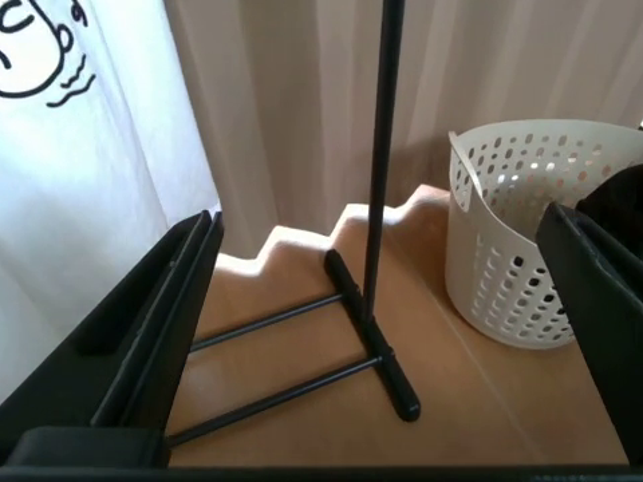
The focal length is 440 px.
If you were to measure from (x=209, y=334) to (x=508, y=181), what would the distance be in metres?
0.73

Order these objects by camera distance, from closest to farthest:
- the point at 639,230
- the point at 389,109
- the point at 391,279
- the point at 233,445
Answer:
the point at 389,109, the point at 639,230, the point at 233,445, the point at 391,279

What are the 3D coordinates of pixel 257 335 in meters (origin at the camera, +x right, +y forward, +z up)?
(-0.128, 0.920, -0.194)

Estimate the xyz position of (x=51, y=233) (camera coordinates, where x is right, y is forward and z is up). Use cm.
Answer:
(-25.4, 43.3, 0.7)

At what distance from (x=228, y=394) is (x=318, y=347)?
0.629 ft

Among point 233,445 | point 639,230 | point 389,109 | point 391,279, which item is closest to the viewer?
point 389,109

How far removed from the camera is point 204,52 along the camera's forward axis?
0.68 meters

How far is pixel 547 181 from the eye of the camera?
95.2 cm

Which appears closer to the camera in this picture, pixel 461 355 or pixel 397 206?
pixel 461 355

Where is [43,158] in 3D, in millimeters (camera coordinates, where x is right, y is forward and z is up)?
(-238, 394, 71)

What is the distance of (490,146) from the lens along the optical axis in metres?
0.88

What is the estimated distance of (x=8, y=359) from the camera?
0.40 m

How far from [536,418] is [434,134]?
619 mm

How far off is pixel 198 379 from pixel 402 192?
624mm

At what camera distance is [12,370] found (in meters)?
0.40

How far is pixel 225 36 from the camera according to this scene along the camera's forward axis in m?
0.70

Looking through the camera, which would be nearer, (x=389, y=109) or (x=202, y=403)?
(x=389, y=109)

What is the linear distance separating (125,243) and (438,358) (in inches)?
24.81

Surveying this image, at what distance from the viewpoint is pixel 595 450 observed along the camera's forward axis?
0.74 metres

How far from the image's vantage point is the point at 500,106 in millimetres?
990

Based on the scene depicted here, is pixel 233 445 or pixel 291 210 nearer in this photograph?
pixel 233 445

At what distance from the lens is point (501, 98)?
97.4 centimetres

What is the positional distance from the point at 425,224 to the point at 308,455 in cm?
62.2
